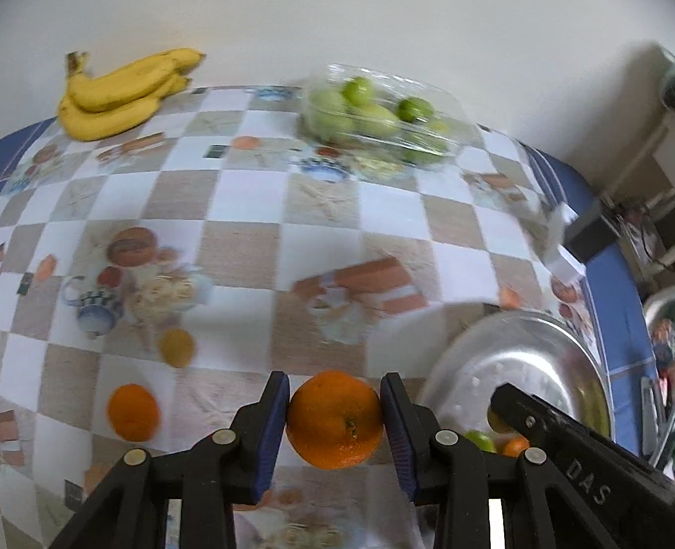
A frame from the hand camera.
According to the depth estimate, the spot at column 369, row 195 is 28.4 cm from the camera.
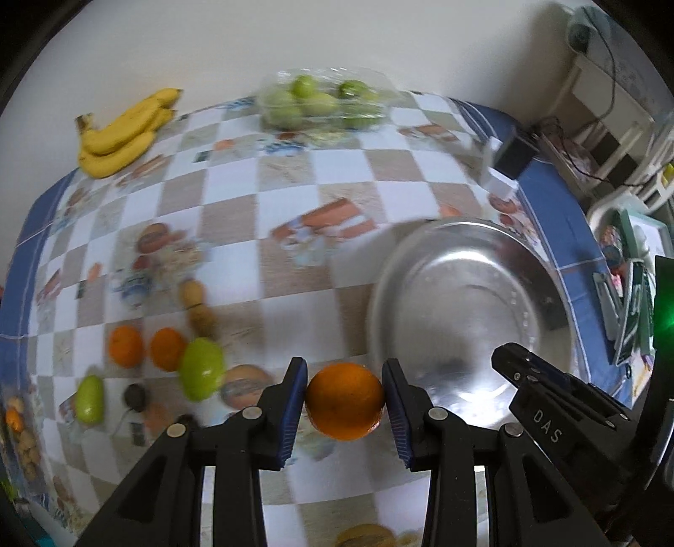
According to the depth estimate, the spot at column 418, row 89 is 36.7 cm from the camera.
